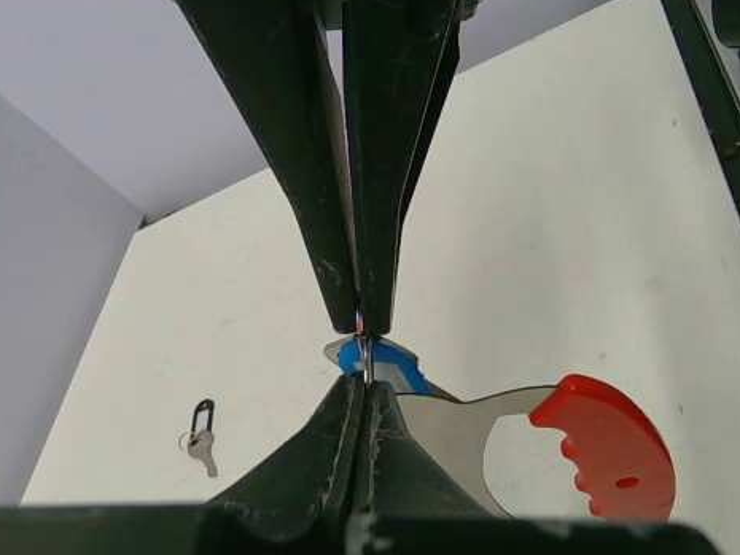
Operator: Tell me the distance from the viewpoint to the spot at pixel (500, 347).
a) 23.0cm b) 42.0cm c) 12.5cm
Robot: b) 42.0cm
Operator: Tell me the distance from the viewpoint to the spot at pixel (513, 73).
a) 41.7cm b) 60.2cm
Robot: b) 60.2cm
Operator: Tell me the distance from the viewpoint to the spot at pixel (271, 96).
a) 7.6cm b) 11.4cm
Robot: b) 11.4cm
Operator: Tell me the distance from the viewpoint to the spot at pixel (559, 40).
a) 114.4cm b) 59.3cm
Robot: b) 59.3cm
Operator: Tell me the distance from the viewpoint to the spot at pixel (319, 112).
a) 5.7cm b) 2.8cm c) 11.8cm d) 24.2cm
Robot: c) 11.8cm
